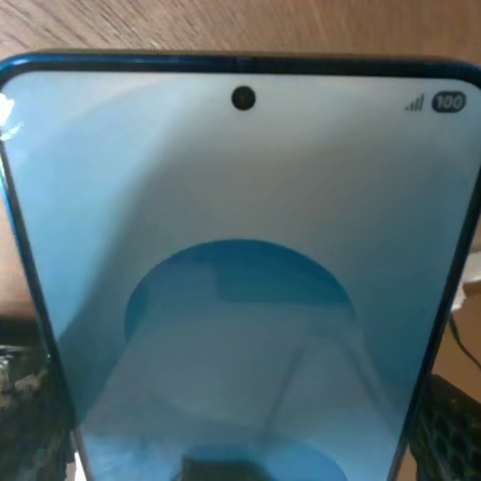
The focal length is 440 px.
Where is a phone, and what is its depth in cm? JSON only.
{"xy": [245, 193], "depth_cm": 6.7}
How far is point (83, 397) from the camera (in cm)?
8.8
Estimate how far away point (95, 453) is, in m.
0.095
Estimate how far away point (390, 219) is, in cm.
6.9
